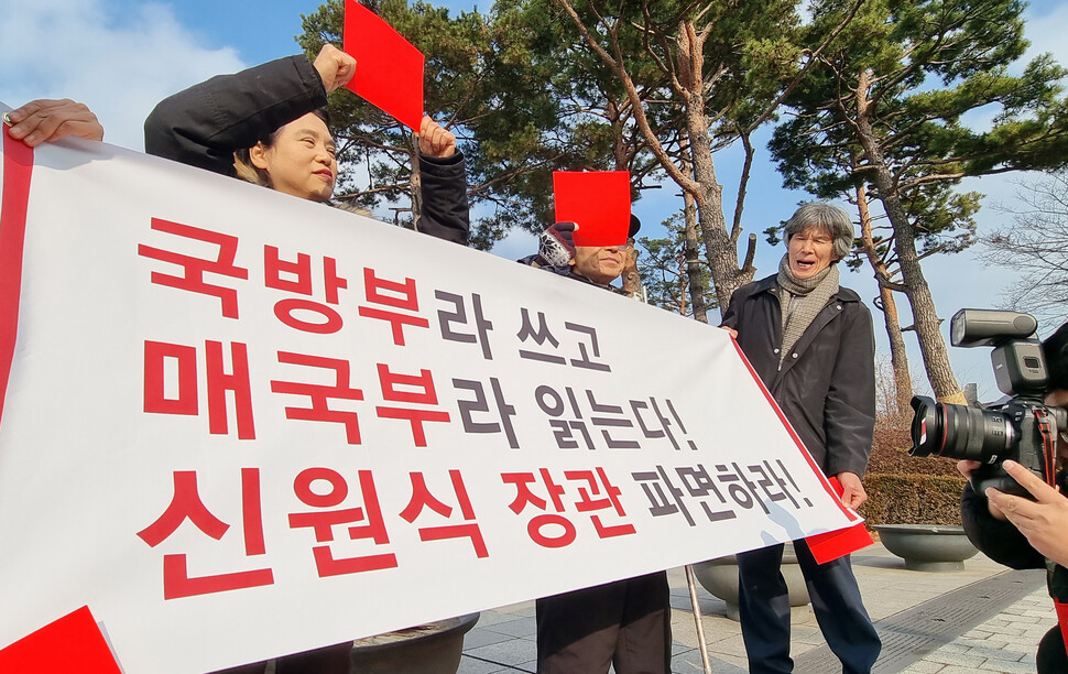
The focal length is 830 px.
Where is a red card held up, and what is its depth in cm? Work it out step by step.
Pixel: (838, 537)
Edges: (821, 563), (841, 486)
Size in the image = √((841 − 821)² + (563 − 486)²) = 80 px
True size ≈ 19.7 cm
Depth = focal length × true size ÷ size in the image = 830 × 19.7 ÷ 80 = 204.4 cm
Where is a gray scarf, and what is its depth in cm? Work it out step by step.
Pixel: (802, 301)
Edges: (778, 362), (831, 263)
Size in the image = √((831 − 778)² + (362 − 263)²) = 112 px
True size ≈ 32.9 cm
Depth = focal length × true size ÷ size in the image = 830 × 32.9 ÷ 112 = 243.8 cm
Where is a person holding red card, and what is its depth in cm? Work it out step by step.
Pixel: (294, 137)
Edges: (162, 101), (466, 183)
Size in the image = √((466 − 162)² + (183 − 101)²) = 315 px
True size ≈ 60.9 cm
Depth = focal length × true size ÷ size in the image = 830 × 60.9 ÷ 315 = 160.5 cm
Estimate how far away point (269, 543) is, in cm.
124.7
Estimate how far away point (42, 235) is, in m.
1.275
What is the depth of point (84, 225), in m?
1.319
